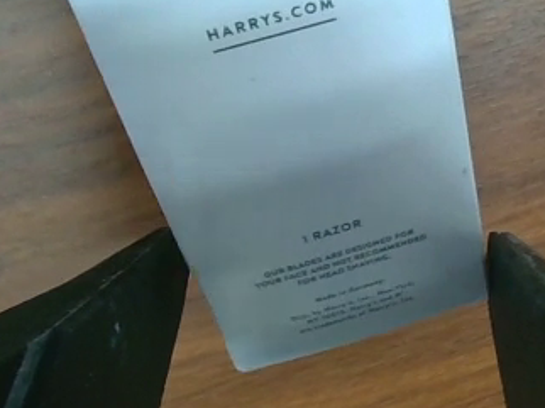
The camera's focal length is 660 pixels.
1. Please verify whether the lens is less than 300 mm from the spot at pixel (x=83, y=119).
yes
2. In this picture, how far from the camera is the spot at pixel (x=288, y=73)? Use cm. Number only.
10.9
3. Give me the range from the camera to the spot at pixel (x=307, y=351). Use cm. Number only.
14.4
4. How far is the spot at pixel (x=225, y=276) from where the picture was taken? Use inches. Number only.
5.2
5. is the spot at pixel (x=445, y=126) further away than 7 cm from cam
yes
